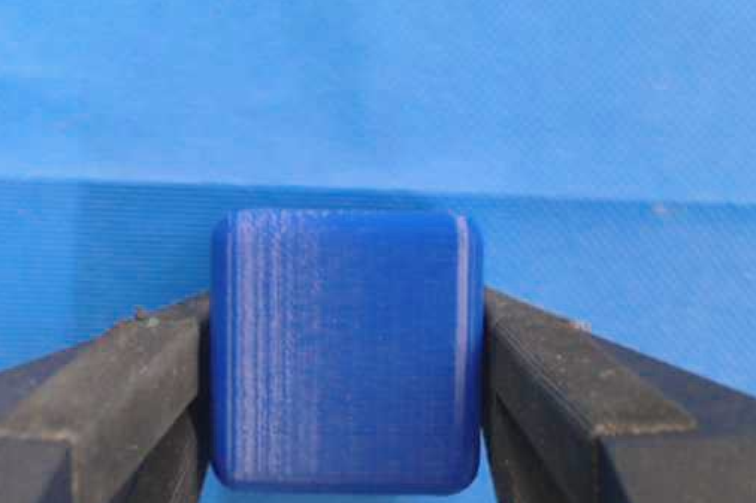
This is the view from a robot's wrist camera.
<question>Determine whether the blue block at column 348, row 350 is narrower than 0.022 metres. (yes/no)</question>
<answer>No</answer>
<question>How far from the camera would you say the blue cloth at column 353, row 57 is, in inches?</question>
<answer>Approximately 6.6 inches</answer>
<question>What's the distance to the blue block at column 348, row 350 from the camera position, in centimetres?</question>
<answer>Approximately 12.9 centimetres</answer>
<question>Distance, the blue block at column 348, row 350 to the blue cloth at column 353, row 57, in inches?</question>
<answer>Approximately 2.4 inches</answer>
